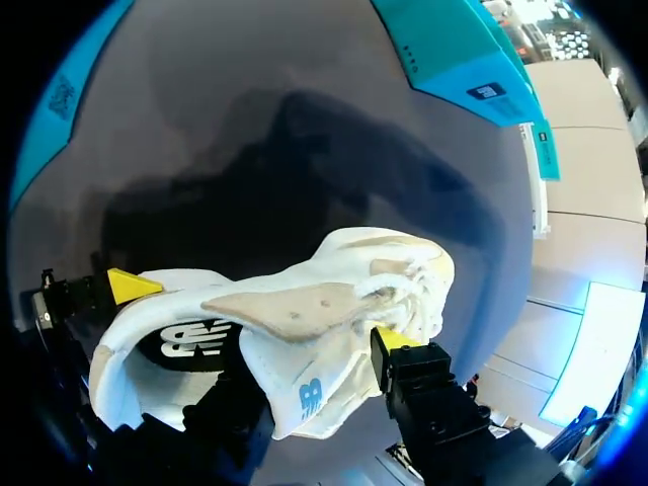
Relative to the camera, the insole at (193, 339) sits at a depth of 4.1 inches.
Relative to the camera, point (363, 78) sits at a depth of 7.0 inches.
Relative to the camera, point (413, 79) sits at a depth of 7.9 inches.
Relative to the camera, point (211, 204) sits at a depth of 5.4 inches.
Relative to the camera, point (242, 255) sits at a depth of 6.1 inches.
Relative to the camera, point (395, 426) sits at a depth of 11.4 inches.
